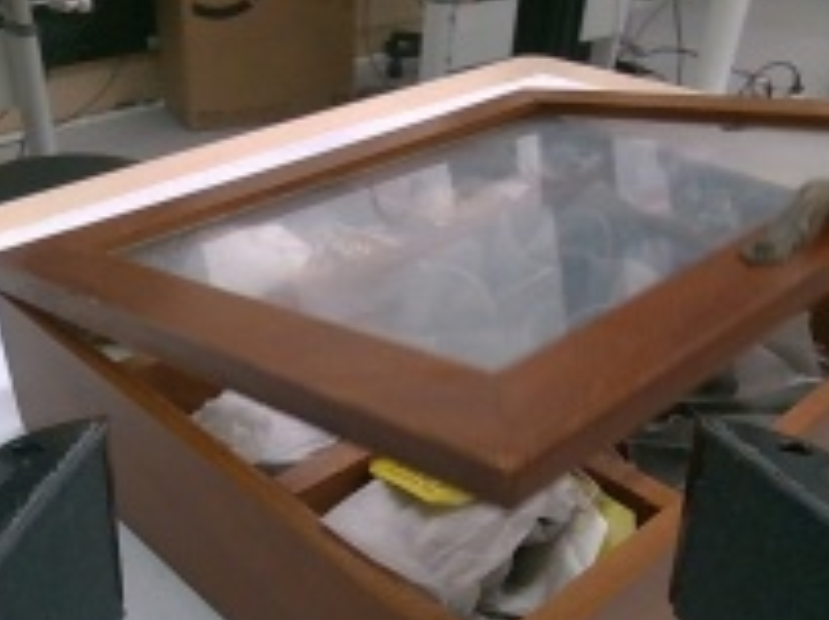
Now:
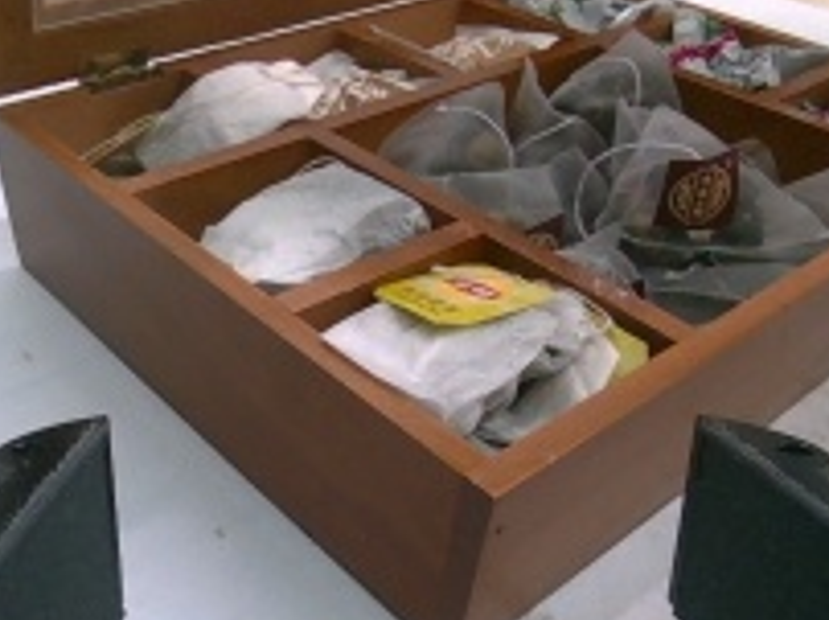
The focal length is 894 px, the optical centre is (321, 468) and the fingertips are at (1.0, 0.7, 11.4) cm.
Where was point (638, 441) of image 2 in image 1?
[633, 604]
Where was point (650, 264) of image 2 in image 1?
[631, 420]
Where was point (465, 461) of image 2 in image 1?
out of view
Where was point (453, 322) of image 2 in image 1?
[446, 500]
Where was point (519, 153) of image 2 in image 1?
[499, 307]
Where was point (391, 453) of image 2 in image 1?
out of view
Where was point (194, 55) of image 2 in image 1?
[186, 224]
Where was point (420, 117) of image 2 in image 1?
[404, 275]
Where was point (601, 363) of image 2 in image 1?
[591, 533]
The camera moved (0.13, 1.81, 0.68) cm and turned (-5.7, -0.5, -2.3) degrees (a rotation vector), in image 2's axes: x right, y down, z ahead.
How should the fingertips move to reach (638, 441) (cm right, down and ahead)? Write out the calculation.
Same point in image 1: (633, 604)
Lens distortion: small
With the camera's turn undone = (633, 604) rotated by (5.7, 0.5, 2.3) degrees = (634, 527)
Disparity in y = 527 - 441 = 86 px
Pixels from centre = 527 - 468 = 59 px
Depth = (focal length * move down - pixels from centre * move ahead) / disparity = (894 * 1.81 - 59 * 0.68) / 86 = (1618.14 - 40.12) / 86 = 1578.02 / 86 = 18.3 cm
Right of the camera = (x - centre x) * depth / focal length = (638 - 321) * 18.3 / 894 = 6.5 cm
Down from the camera = (y - centre y) * depth / focal length = (441 - 468) * 18.3 / 894 = -0.6 cm
Offset = (right, down, depth) - fingertips = (6.5, -0.6, 18.3) - (1.0, 0.7, 11.4) = (5.5, -1.3, 6.9) cm
Between the fingers? no
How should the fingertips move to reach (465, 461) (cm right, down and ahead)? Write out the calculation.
Same point in image 1: out of view, so can't triangulate
Depth ~ 15.2 cm
Right of the camera = (x - centre x) * depth / focal length = (465 - 321) * 15.2 / 894 = 2.4 cm
Down from the camera = (y - centre y) * depth / focal length = (461 - 468) * 15.2 / 894 = -0.1 cm
Offset = (right, down, depth) - fingertips = (2.4, -0.1, 15.2) - (1.0, 0.7, 11.4) = (1.4, -0.8, 3.8) cm
Between the fingers? no
